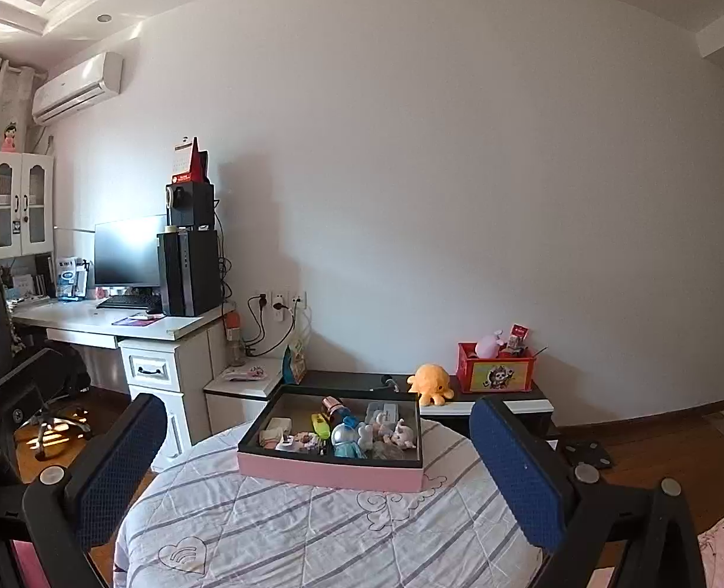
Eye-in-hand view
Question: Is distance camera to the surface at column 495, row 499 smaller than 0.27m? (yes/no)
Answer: No

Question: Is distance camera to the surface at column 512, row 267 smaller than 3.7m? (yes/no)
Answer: Yes

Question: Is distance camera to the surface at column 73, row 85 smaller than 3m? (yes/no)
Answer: Yes

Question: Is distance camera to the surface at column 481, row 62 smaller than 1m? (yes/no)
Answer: No

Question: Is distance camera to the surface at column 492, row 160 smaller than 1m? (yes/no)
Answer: No

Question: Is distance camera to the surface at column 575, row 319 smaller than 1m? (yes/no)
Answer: No

